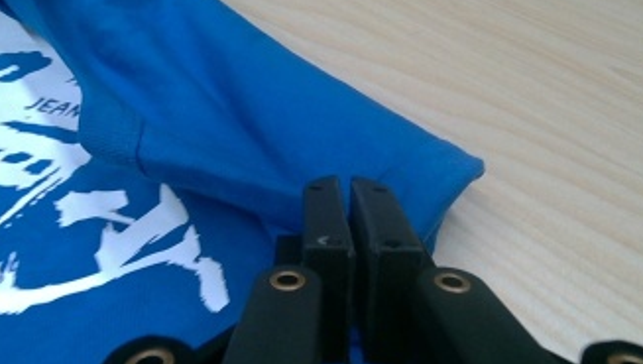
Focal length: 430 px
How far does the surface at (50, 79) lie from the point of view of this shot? 175 mm
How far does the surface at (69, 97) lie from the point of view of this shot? 170 mm
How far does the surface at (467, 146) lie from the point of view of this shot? 166 mm
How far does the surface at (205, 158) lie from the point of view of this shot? 126 mm
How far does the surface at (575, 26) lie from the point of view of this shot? 215 mm
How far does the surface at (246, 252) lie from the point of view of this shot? 120 mm
